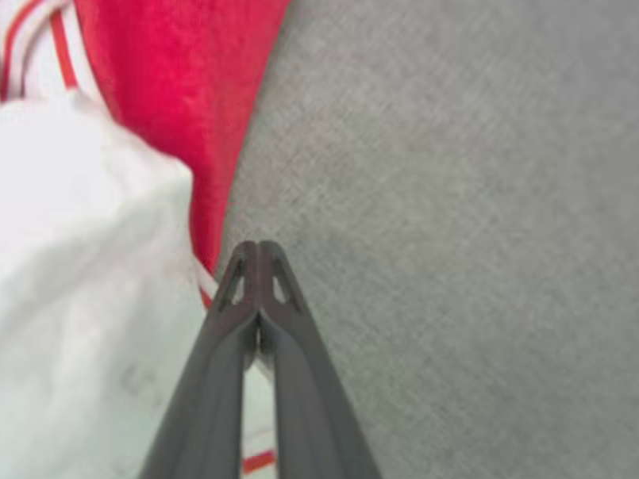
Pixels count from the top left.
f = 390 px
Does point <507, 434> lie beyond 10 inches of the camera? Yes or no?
no
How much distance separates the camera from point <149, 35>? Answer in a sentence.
In camera coordinates, point <149, 35> has a depth of 3.9 inches.
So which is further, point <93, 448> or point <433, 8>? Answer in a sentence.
Between point <93, 448> and point <433, 8>, the object deeper in the scene is point <433, 8>.
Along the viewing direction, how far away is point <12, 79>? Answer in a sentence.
Point <12, 79> appears at a camera distance of 3.6 inches.
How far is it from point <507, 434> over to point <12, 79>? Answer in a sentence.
The segment joining point <507, 434> and point <12, 79> has a length of 7.8 inches.
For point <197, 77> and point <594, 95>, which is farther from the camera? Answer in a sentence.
Of point <197, 77> and point <594, 95>, the one with the larger depth is point <594, 95>.
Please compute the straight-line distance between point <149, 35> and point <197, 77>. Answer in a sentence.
The distance of point <149, 35> from point <197, 77> is about 0.7 inches.
